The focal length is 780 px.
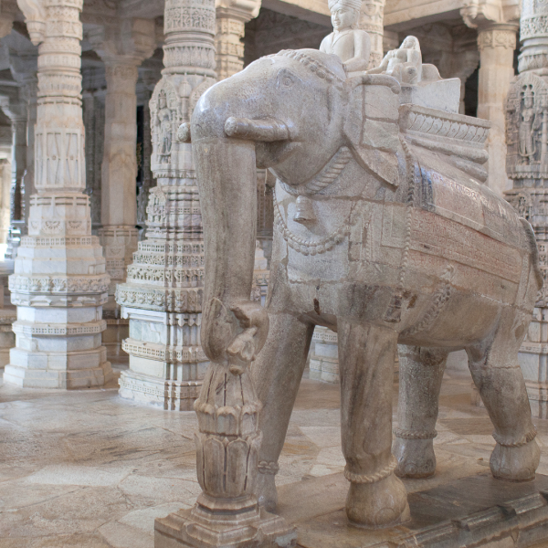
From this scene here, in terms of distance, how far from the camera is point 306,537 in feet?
8.46

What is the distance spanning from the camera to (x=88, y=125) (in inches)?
593

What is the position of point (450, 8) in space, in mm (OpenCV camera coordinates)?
(2371, -3559, 10406)

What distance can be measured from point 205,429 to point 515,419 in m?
1.42

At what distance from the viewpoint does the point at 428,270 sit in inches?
105

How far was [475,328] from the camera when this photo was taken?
116 inches

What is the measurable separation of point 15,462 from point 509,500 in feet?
9.83

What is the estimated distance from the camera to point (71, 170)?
708 cm

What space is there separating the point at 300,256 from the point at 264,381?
1.61 feet

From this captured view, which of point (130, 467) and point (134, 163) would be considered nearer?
point (130, 467)

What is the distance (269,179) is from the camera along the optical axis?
3.02 m

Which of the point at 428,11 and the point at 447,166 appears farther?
the point at 428,11

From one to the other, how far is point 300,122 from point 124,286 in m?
4.29

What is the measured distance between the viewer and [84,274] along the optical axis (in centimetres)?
705

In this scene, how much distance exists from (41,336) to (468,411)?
3.80 meters

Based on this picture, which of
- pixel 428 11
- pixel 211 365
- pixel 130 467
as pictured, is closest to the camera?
pixel 211 365

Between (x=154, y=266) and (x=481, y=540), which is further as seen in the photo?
(x=154, y=266)

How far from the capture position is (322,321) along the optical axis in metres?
2.78

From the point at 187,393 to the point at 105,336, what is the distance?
356cm

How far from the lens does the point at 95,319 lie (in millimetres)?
7266

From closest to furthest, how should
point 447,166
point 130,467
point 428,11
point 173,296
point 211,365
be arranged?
point 211,365
point 447,166
point 130,467
point 173,296
point 428,11

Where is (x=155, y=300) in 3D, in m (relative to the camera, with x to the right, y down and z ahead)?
(-0.94, 0.21, 6.14)

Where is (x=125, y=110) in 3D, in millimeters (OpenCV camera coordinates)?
(-2126, -2348, 11109)
